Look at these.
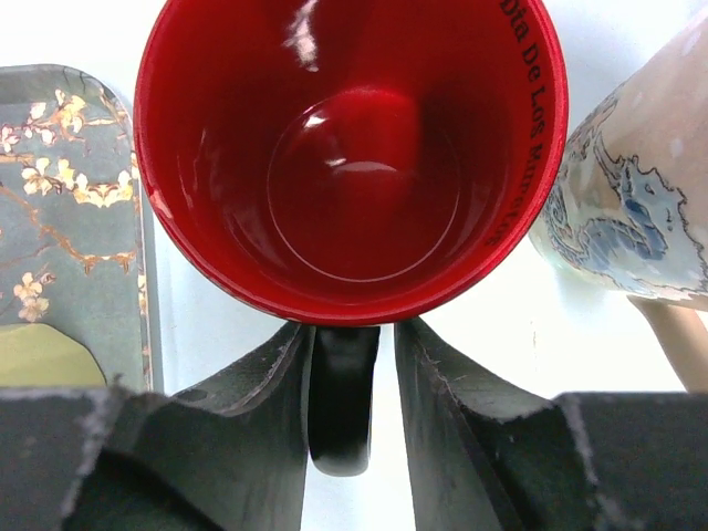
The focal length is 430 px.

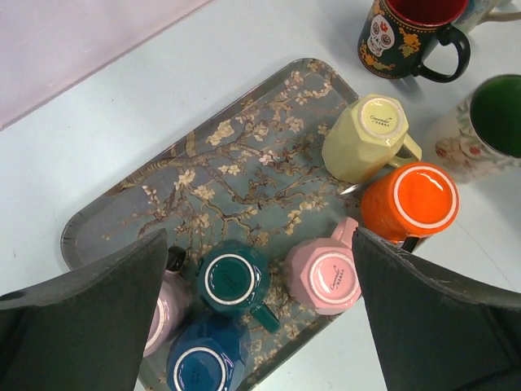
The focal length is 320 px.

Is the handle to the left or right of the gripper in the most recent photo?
Right
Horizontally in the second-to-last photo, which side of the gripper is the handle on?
Right
